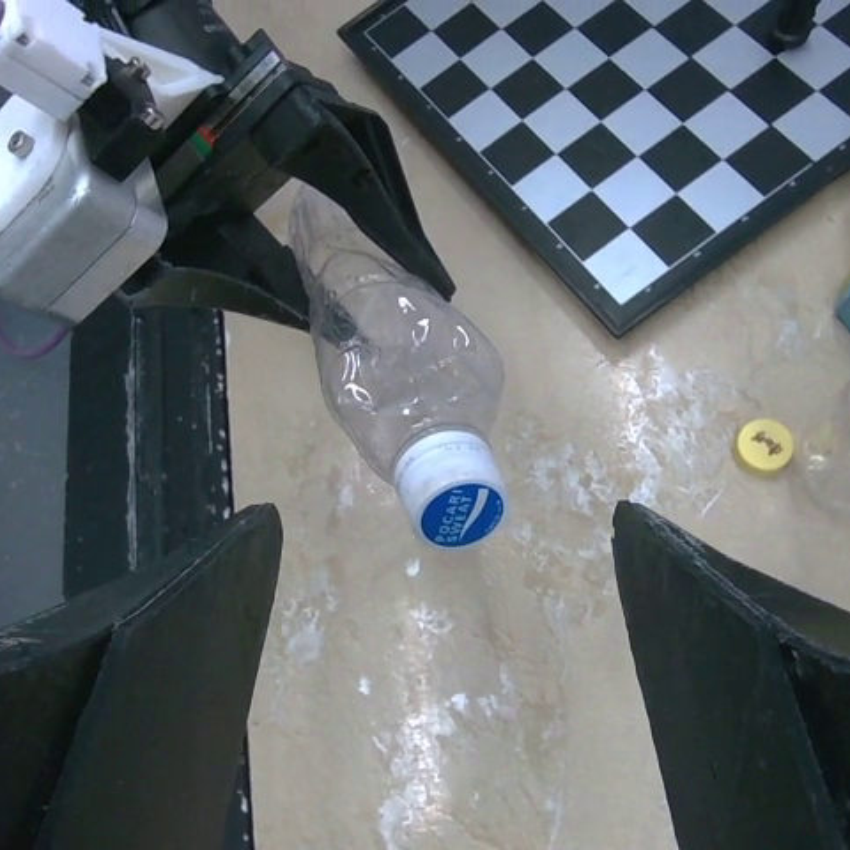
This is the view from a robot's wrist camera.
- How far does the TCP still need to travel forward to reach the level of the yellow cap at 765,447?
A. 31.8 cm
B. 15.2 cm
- B. 15.2 cm
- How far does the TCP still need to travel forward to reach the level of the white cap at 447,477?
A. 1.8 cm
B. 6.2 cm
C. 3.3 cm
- C. 3.3 cm
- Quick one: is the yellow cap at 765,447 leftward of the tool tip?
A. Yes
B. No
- B. No
